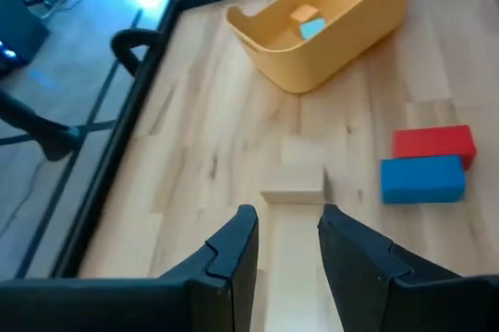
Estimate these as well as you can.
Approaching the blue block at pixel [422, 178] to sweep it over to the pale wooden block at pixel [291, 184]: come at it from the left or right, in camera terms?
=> Right.
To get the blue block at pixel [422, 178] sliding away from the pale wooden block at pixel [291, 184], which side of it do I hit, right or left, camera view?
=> Left.
